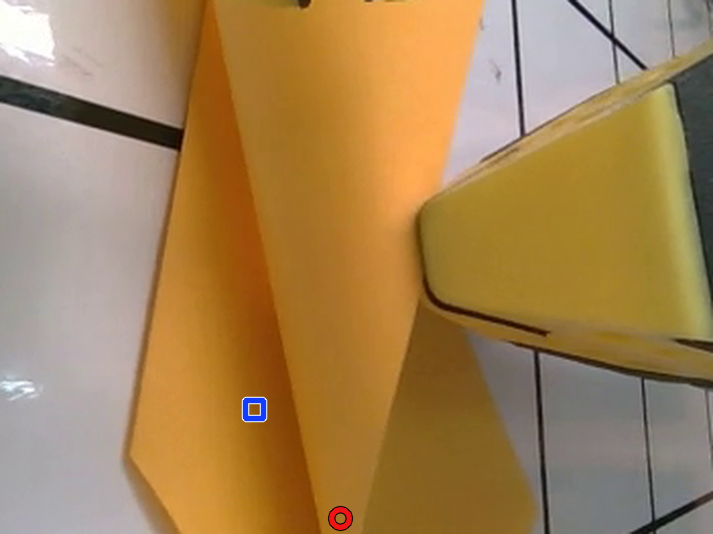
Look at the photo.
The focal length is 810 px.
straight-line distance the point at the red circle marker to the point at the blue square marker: 25 millimeters
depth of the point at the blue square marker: 144 millimeters
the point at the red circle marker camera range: 143 millimeters
